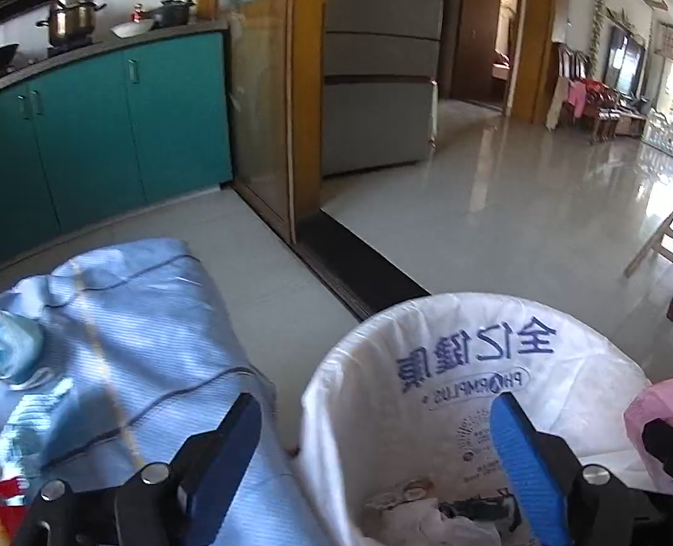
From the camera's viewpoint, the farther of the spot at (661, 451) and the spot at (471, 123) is the spot at (471, 123).
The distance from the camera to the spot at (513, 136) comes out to 2894mm.
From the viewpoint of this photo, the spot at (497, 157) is 2317mm away.
